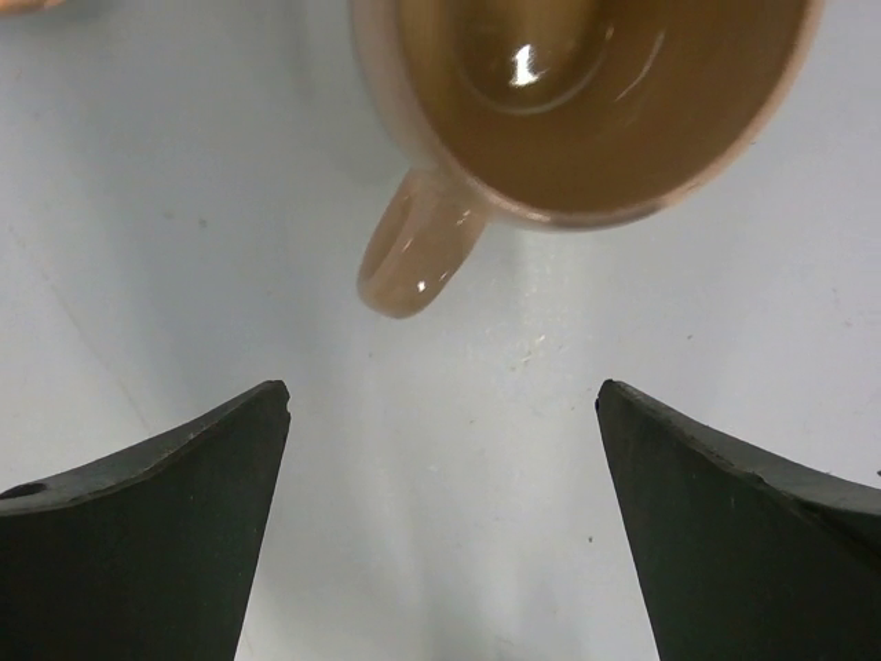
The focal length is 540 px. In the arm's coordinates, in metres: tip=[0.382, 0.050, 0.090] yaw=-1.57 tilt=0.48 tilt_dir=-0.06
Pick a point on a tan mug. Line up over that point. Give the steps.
Tan mug: at (578, 97)
Where the gripper would land: (438, 301)
Gap right in the picture ≈ 0.046 m
Gap up in the picture ≈ 0.076 m
Picture right, in the arm's axes = (cos(yaw), sin(yaw)) = (cos(-1.57), sin(-1.57)) = (0.001, -1.000)
Picture up, in the arm's axes = (-sin(yaw), cos(yaw)) = (1.000, 0.001)
Move = gap right · picture right + gap up · picture up = 0.046 · (0.001, -1.000) + 0.076 · (1.000, 0.001) = (0.076, -0.046) m
Target = tip + move = (0.382, 0.050) + (0.076, -0.046) = (0.458, 0.004) m
Length of the move = √(0.076² + (-0.046)²) = 0.089 m
Already lined up (within 0.02 m)? 0.089 ≥ 0.02, so no
